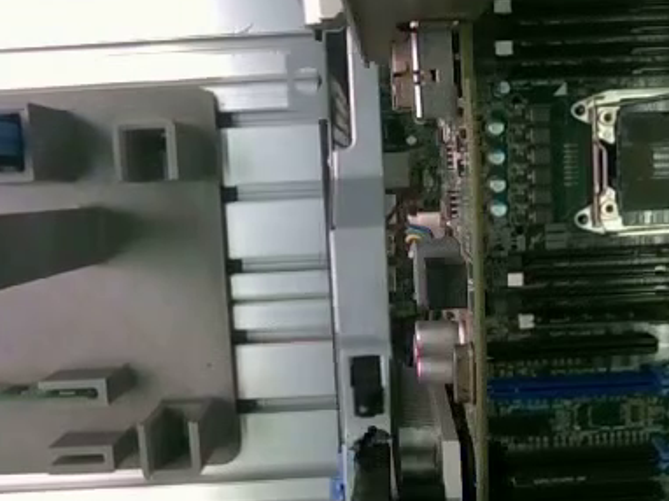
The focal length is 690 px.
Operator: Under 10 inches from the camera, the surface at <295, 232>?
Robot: no
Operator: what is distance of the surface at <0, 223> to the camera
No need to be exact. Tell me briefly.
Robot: Somewhere near 11 inches.
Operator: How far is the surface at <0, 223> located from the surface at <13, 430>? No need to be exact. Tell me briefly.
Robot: Approximately 7 inches.
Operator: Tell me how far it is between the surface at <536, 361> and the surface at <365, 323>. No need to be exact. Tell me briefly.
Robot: Somewhere around 7 inches.
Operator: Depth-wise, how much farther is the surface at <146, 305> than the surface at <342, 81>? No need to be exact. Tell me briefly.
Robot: Something like 6 inches.
